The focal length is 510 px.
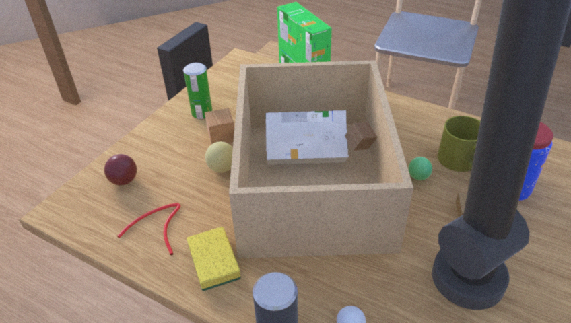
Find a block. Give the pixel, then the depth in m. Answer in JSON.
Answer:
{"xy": [360, 136], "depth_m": 1.027}

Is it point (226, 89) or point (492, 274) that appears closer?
point (492, 274)

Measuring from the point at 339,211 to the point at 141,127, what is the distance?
60.7cm

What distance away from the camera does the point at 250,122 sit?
1.189 m

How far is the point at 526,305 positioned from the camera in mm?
852

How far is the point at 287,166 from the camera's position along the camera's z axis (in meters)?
1.117

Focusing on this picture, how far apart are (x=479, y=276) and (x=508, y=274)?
4.51 inches

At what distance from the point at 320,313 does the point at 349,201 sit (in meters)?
0.194

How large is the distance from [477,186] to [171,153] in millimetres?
695

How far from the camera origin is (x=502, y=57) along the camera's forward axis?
0.608 metres

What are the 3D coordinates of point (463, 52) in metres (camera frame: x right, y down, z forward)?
(0.822, -0.502, 2.342)

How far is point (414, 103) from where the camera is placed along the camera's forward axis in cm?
128.7

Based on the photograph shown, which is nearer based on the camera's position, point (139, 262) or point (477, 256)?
point (477, 256)

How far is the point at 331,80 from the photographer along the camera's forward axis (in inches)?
44.85

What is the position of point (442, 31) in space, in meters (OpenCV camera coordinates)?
(0.772, -0.637, 2.494)

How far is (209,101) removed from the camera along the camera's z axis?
123.4 cm

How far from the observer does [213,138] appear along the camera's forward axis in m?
1.167

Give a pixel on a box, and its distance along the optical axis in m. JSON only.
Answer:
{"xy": [306, 137], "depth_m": 1.071}

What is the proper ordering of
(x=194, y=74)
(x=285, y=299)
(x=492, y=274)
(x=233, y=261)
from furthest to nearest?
(x=194, y=74), (x=233, y=261), (x=492, y=274), (x=285, y=299)
